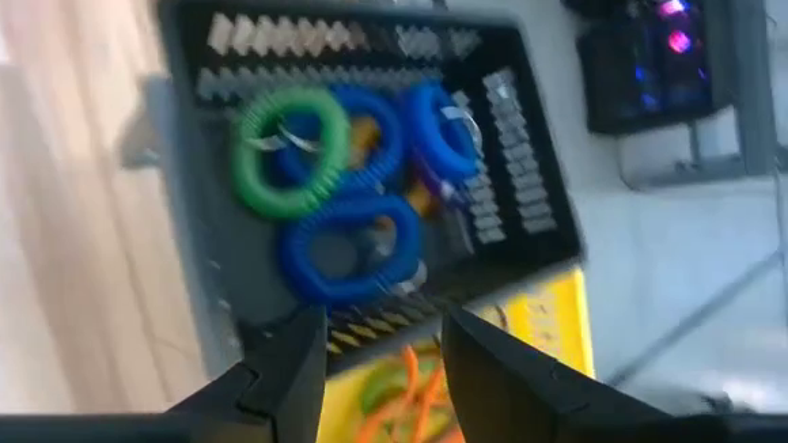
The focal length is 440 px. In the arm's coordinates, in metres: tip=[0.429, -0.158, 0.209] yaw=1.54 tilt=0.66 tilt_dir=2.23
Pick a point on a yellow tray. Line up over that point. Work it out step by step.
Yellow tray: at (548, 317)
Where the gripper would land: (274, 300)
Error right in the image ≈ 0.146 m
Error up in the image ≈ -0.013 m
Image right, in the arm's axes = (cos(yaw), sin(yaw)) = (cos(1.54), sin(1.54)) = (0.031, 1.000)
Image up, in the arm's axes = (-sin(yaw), cos(yaw)) = (-1.000, 0.031)
Move = error right × image right + error up × image up = 0.146 × (0.031, 1.000) + (-0.013) × (-1.000, 0.031) = (0.018, 0.146) m
Goal = tip + move = (0.429, -0.158) + (0.018, 0.146) = (0.447, -0.012) m
Distance to move = √(0.018² + 0.146²) = 0.147 m
Lined up to begin with (within 0.02 m)? 0.147 ≥ 0.02, so no
